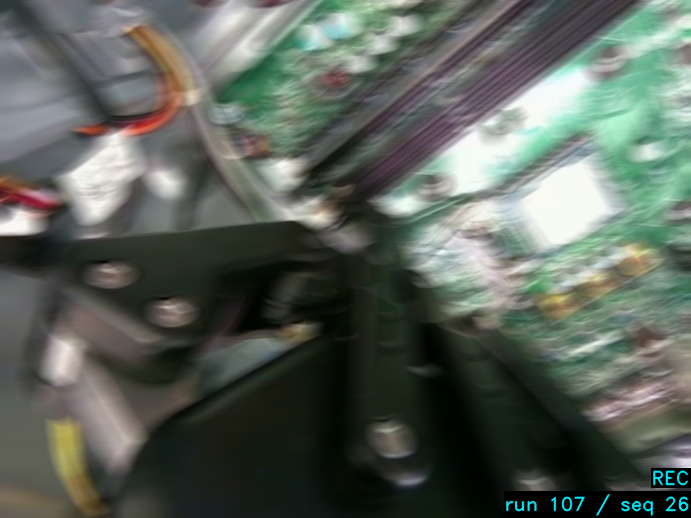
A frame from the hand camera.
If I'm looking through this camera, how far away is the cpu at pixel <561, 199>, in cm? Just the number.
17.1
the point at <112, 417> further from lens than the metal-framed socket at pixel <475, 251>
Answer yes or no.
No.
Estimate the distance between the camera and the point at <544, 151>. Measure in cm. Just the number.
16.9
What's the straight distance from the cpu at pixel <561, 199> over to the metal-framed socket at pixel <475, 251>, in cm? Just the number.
4.0
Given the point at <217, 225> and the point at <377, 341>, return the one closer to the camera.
point at <377, 341>
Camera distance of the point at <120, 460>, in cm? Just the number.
6.6
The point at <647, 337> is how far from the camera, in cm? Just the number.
20.7
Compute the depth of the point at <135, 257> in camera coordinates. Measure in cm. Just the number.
7.9
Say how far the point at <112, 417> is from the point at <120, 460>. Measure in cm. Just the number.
0.7
